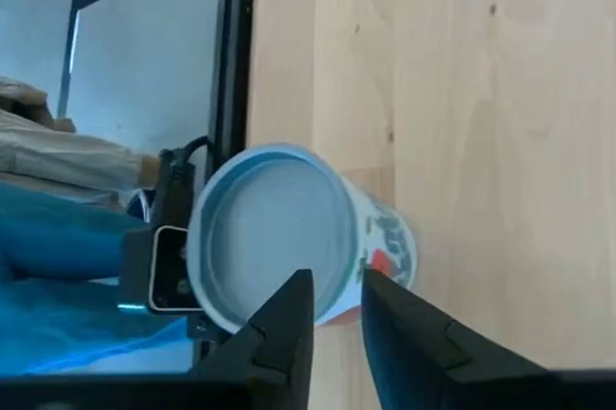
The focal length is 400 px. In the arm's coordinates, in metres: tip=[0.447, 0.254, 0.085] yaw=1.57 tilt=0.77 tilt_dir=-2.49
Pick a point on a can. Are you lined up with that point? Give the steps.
Can: pixel (285, 218)
Where the gripper would land if lowered vertically: (428, 298)
Gap right in the picture: about -0.028 m
Gap up in the picture: about 0.025 m
Picture right, in the arm's axes = (cos(yaw), sin(yaw)) = (cos(1.57), sin(1.57)) = (0.001, 1.000)
Picture up, in the arm's axes = (-sin(yaw), cos(yaw)) = (-1.000, 0.001)
Move = gap right * picture right + gap up * picture up = -0.028 * (0.001, 1.000) + 0.025 * (-1.000, 0.001) = (-0.025, -0.028) m
New position = tip + move = (0.447, 0.254) + (-0.025, -0.028) = (0.422, 0.226) m
Length of the move = sqrt((-0.025)^2 + (-0.028)^2) = 0.038 m
Lined up (within 0.02 m)? 0.038 >= 0.02, so no
